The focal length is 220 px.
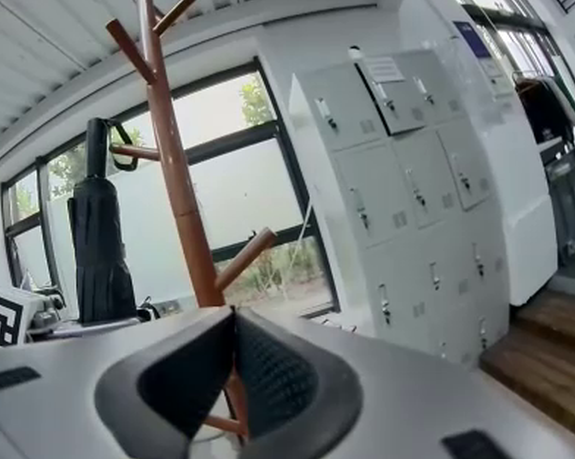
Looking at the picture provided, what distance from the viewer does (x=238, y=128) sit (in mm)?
1674

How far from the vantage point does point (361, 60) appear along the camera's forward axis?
94.1cm

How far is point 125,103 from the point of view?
1432 millimetres

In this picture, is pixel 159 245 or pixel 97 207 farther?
pixel 159 245

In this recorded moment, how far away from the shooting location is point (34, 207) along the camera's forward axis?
1476 millimetres

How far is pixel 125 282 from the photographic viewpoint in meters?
0.220

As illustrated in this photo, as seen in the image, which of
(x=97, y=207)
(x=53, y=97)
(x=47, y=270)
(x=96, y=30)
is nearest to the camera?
(x=97, y=207)

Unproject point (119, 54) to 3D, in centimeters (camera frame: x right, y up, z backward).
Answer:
(-133.1, 142.4, -112.6)

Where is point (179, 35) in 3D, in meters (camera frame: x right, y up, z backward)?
(-0.776, 1.499, -1.177)

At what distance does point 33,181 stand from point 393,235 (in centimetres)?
337.7

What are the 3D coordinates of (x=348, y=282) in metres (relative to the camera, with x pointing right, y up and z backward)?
(0.344, -0.298, -1.271)

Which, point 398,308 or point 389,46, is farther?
point 389,46

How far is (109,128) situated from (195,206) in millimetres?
178

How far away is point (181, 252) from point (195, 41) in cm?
173.7

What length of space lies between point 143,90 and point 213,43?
29.14 inches

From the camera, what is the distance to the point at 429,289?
1.024 m

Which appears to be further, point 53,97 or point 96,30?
point 53,97

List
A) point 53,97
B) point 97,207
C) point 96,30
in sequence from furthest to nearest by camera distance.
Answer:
point 53,97, point 96,30, point 97,207

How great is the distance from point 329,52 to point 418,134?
1.074 metres

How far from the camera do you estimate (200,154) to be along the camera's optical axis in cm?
157.1

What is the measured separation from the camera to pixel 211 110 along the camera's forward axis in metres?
1.643

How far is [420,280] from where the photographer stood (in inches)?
40.06

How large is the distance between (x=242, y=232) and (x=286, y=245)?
35.3 centimetres
